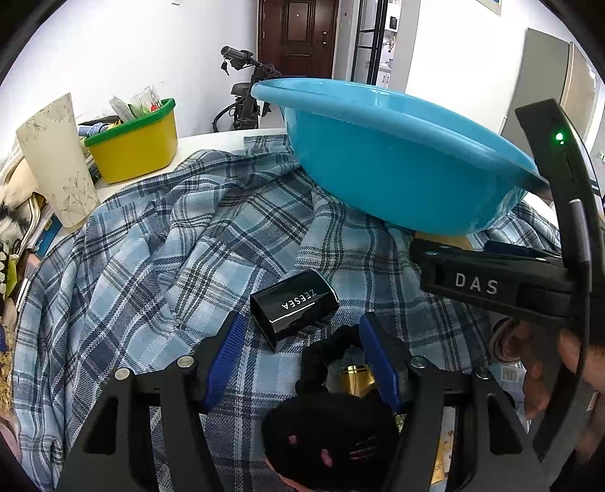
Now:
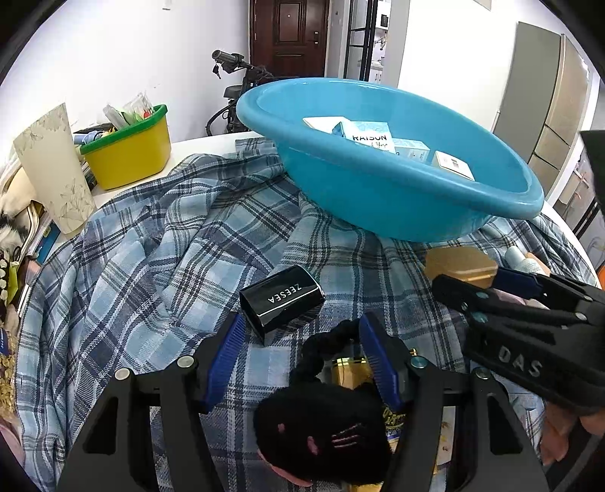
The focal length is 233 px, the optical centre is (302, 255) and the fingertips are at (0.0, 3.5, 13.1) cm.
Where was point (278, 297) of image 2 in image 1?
[293, 303]
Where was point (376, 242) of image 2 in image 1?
[388, 244]
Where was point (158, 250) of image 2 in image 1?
[163, 248]
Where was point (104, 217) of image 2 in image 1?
[107, 212]
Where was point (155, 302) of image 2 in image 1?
[160, 303]
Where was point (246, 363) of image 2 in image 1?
[255, 369]
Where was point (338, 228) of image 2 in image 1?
[352, 225]
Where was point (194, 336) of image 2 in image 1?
[200, 340]
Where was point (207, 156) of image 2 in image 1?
[215, 152]
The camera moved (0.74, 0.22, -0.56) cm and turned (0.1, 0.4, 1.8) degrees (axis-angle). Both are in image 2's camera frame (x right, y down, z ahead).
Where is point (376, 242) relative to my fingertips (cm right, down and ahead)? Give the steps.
In image 1: (388, 244)
Lens distortion: too large to triangulate
Depth ≈ 19.5 cm
Right of the camera ≈ 6.4 cm
Down from the camera ≈ -1.2 cm
From the fingertips = (right, down, depth) - fingertips = (6.4, -1.2, 19.5) - (0.0, 3.5, 13.1) = (6.4, -4.7, 6.4) cm
Would the fingertips close on that exact spot? no
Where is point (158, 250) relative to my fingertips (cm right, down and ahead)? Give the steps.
In image 1: (163, 248)
Lens distortion: too large to triangulate
Depth ≈ 16.4 cm
Right of the camera ≈ -11.8 cm
Down from the camera ≈ -0.4 cm
From the fingertips = (right, down, depth) - fingertips = (-11.8, -0.4, 16.4) - (0.0, 3.5, 13.1) = (-11.8, -3.9, 3.3) cm
Would the fingertips close on that exact spot? no
